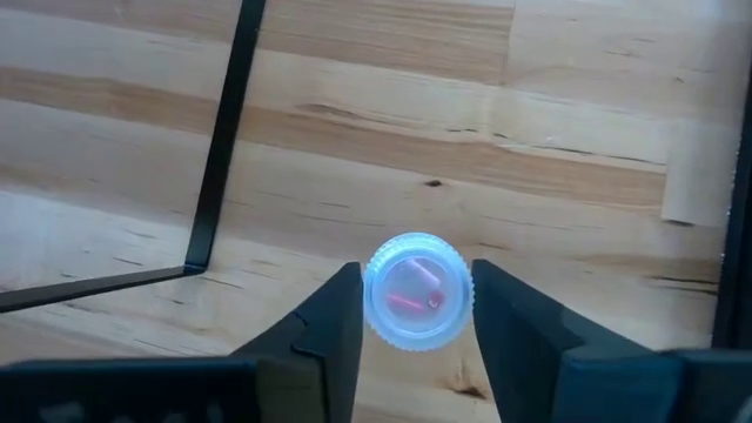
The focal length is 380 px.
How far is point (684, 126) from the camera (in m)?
0.162
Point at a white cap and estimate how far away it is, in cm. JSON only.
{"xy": [418, 280], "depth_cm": 10.4}
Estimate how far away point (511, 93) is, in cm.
16.7
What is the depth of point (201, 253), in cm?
17.0
